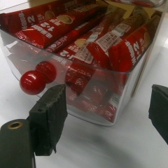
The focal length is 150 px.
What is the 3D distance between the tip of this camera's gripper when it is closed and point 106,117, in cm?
3.1

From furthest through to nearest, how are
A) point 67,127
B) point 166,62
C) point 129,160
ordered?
point 166,62
point 67,127
point 129,160

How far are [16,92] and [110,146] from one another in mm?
117

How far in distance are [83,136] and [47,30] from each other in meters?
0.103

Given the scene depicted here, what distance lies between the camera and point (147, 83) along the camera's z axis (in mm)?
186

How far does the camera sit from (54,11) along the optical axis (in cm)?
16.3

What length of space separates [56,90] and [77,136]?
0.070 metres

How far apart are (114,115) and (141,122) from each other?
1.58 inches

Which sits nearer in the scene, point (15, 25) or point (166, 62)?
point (15, 25)

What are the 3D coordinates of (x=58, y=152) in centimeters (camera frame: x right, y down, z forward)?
(-2.1, 5.9, 13.1)

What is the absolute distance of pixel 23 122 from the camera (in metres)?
0.067

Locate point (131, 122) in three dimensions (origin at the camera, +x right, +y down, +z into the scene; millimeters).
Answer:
(48, 39, 149)

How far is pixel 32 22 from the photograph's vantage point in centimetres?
15.0

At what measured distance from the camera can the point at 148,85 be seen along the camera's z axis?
7.21 inches

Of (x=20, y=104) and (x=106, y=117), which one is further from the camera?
(x=20, y=104)

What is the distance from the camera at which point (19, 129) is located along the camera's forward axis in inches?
2.48

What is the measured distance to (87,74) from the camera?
9.0 centimetres

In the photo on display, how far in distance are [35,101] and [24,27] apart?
0.245ft

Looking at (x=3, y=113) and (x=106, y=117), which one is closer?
(x=106, y=117)

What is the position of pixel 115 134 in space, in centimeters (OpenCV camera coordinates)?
(2.9, 4.8, 14.1)

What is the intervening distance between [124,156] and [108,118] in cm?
3.4

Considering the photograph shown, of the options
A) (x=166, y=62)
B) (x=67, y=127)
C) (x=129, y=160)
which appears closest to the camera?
(x=129, y=160)

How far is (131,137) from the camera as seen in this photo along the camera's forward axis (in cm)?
13.9

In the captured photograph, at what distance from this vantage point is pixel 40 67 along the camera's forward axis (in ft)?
0.333

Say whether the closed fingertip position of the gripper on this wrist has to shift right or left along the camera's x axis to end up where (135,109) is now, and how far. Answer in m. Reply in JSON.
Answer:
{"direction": "right", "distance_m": 0.039}

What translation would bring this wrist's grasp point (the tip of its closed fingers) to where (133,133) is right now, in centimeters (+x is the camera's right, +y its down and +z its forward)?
(3.0, 4.0, 3.0)

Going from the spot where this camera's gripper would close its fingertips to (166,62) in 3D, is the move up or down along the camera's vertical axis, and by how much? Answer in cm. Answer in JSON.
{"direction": "up", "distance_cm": 3.9}
